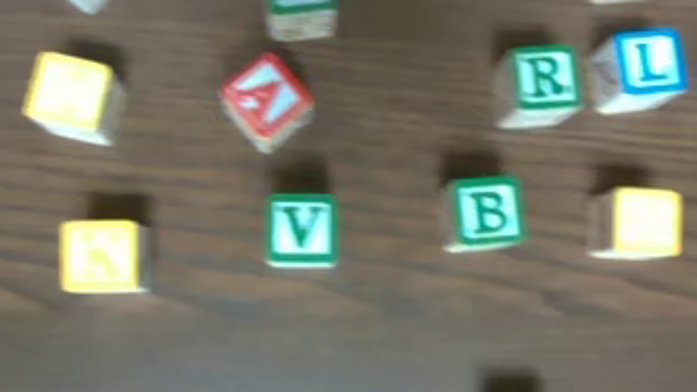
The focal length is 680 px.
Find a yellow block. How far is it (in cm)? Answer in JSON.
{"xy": [99, 240], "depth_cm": 28.8}
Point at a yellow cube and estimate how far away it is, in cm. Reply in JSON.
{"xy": [76, 92], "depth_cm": 29.1}
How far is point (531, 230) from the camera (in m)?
0.335
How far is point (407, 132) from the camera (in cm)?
33.3
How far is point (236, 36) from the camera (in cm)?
32.9
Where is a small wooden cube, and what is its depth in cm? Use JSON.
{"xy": [266, 99], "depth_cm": 29.8}
